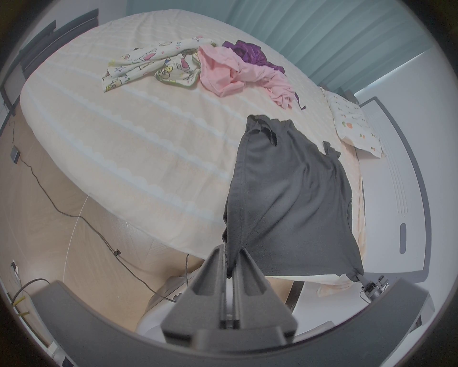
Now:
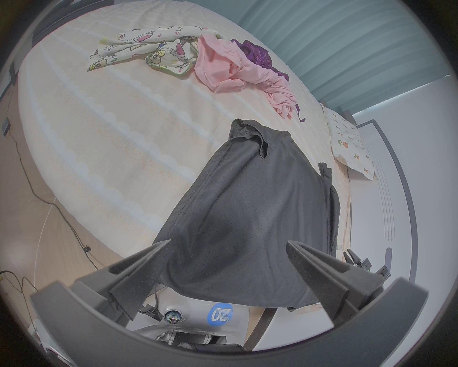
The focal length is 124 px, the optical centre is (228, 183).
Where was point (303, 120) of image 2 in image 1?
[304, 107]
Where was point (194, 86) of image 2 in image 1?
[203, 94]
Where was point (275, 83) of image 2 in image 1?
[272, 78]
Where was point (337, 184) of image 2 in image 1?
[346, 165]
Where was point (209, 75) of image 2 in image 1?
[214, 82]
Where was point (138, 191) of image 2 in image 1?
[176, 184]
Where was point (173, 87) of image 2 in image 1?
[186, 98]
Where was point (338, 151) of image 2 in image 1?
[343, 133]
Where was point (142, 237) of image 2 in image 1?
[182, 220]
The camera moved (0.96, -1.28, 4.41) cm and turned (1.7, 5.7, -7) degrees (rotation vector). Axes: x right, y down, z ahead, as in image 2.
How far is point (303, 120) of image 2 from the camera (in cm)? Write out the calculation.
Same point in image 1: (304, 107)
Lens distortion: too large to triangulate
Depth ≈ 41.4 cm
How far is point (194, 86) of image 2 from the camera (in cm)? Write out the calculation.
Same point in image 1: (203, 94)
Lens distortion: too large to triangulate
Depth ≈ 20.1 cm
